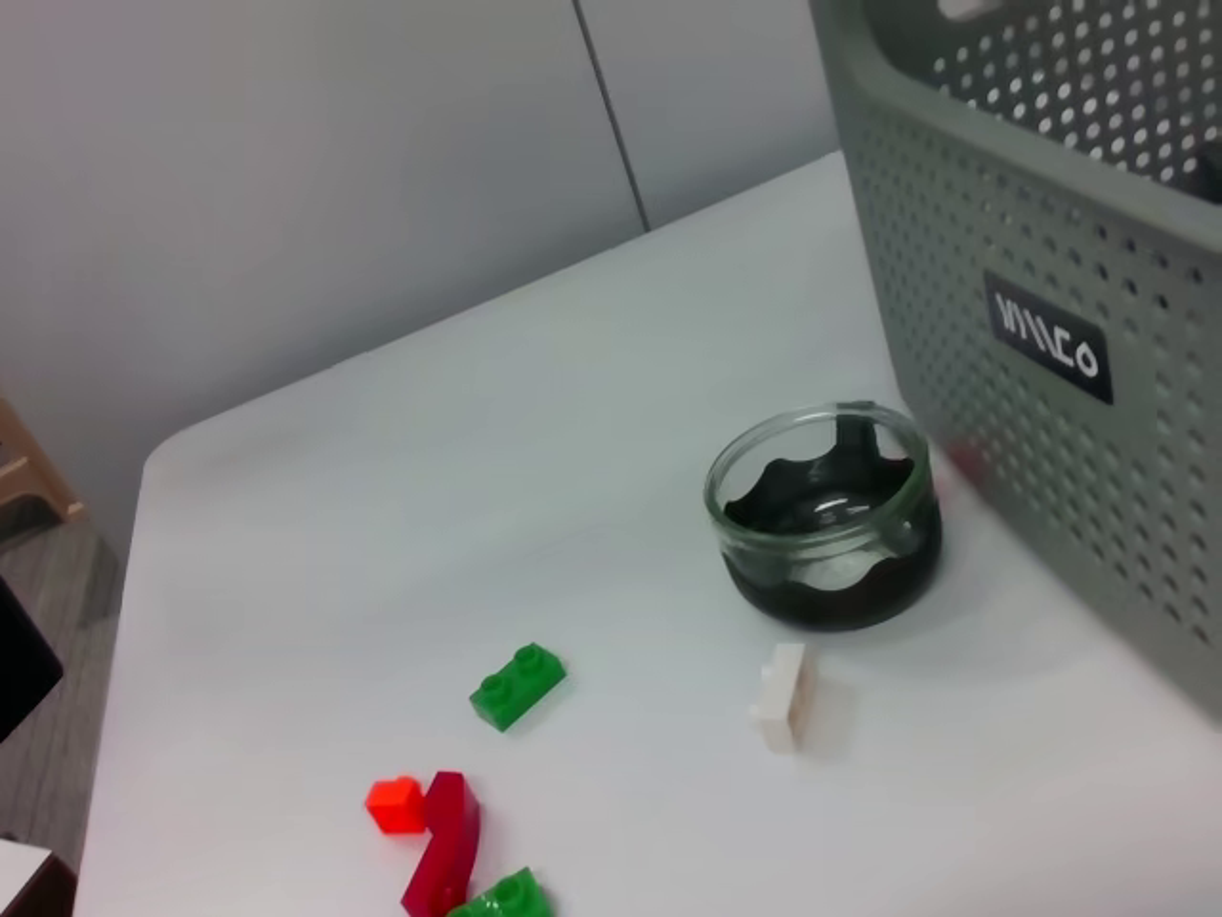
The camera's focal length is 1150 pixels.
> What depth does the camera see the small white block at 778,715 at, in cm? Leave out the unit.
34.5
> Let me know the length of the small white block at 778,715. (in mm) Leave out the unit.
34
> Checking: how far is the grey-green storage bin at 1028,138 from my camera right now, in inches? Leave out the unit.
10.7
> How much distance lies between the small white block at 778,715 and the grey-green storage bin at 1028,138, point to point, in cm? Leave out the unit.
17.4
